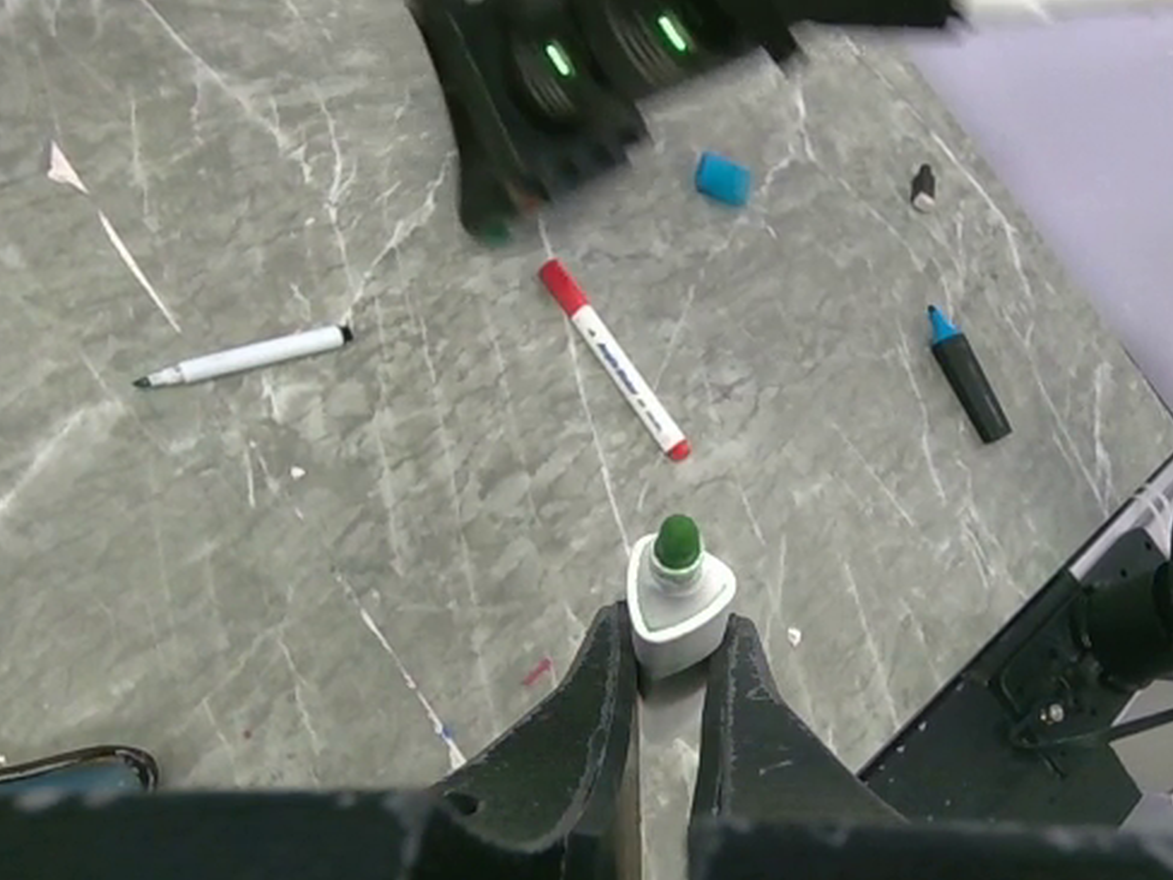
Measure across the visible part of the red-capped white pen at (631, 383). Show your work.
True size ≈ 12.3 cm
Endpoints: (545, 263), (684, 456)
Size in pixels = √((684 − 545)² + (456 − 263)²) = 238 px
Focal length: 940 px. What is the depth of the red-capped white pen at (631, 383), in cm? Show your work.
Depth = focal length × true size / size in pixels = 940 × 12.3 / 238 = 48.6 cm
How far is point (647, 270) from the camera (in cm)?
52.8
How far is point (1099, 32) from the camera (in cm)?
69.8
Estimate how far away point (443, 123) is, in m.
0.50
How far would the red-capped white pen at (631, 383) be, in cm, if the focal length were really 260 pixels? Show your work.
Depth = focal length × true size / size in pixels = 260 × 12.3 / 238 = 13.4 cm
